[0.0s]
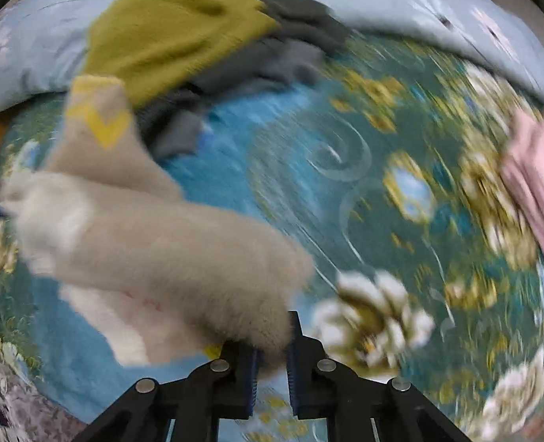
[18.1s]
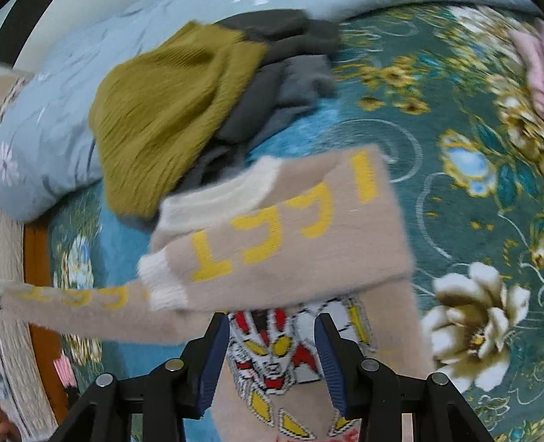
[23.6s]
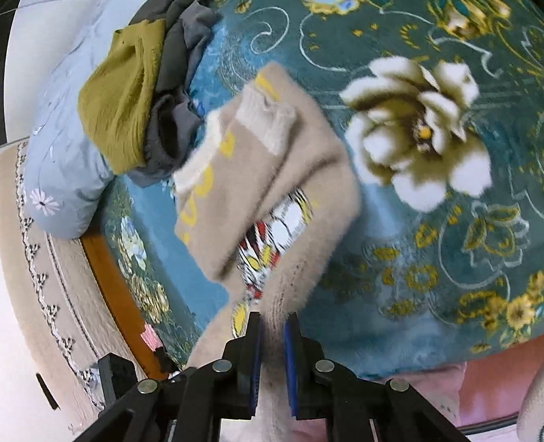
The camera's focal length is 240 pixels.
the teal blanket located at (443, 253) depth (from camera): 20.2 centimetres
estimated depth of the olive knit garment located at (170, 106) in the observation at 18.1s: 27.4 centimetres
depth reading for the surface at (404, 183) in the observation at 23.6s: 21.4 centimetres
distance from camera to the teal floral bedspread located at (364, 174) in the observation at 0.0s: 27.3 centimetres
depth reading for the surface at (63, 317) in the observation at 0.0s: 29.5 centimetres
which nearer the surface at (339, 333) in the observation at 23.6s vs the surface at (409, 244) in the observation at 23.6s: the surface at (409, 244) in the observation at 23.6s
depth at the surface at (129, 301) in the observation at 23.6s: 92.8 centimetres
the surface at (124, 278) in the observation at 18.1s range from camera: 40.2 centimetres
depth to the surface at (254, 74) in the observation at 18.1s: 28.5 centimetres
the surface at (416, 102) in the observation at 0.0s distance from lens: 27.8 centimetres
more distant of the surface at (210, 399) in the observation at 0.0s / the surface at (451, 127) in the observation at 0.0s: the surface at (451, 127) in the observation at 0.0s
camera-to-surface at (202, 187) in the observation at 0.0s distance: 29.5 centimetres
